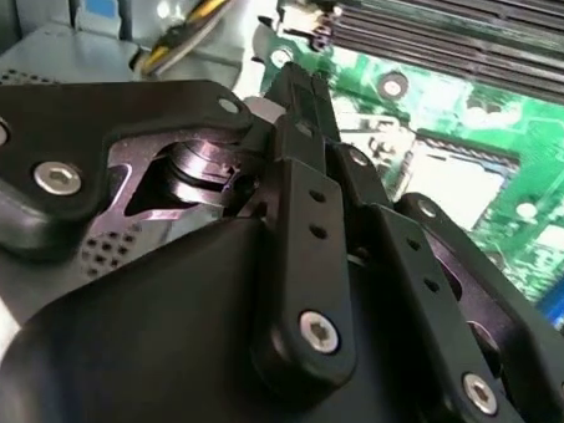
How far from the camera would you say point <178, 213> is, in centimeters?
Depth: 11.5 cm.
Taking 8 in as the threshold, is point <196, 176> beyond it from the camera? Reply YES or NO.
NO
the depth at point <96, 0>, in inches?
7.5 in or so.
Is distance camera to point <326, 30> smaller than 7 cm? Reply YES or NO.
NO
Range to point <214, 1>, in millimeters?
I'd say 155 mm.
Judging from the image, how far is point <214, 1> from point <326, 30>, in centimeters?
Straight line: 3.8 cm.
